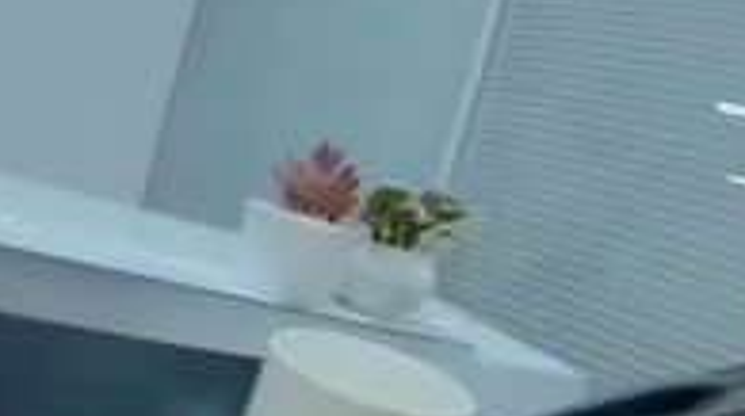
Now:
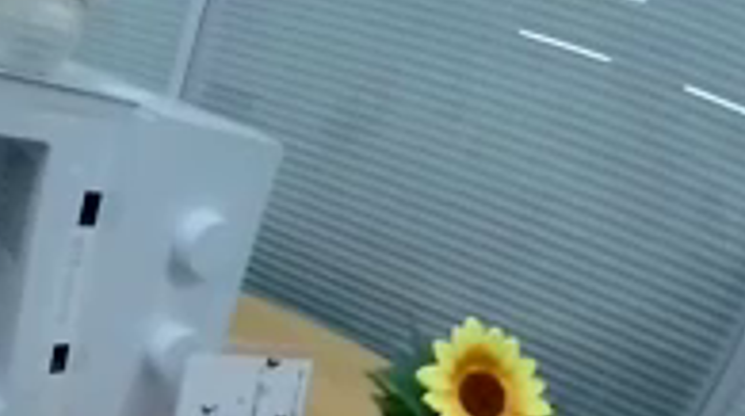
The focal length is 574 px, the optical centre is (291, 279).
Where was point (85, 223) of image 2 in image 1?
out of view
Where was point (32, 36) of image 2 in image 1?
[401, 293]
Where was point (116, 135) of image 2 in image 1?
[459, 374]
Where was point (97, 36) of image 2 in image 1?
hidden
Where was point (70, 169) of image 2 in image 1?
hidden
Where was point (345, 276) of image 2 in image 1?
out of view
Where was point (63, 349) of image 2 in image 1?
out of view
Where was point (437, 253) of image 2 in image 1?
out of view
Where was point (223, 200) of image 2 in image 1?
out of view
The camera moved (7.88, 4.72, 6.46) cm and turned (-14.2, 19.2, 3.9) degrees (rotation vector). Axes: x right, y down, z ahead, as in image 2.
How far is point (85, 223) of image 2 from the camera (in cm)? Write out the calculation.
Match in image 1: out of view, so can't triangulate
Depth ≈ 33.2 cm
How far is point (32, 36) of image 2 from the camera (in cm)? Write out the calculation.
Match in image 1: (401, 293)
Lens distortion: too large to triangulate
Depth ≈ 26.1 cm
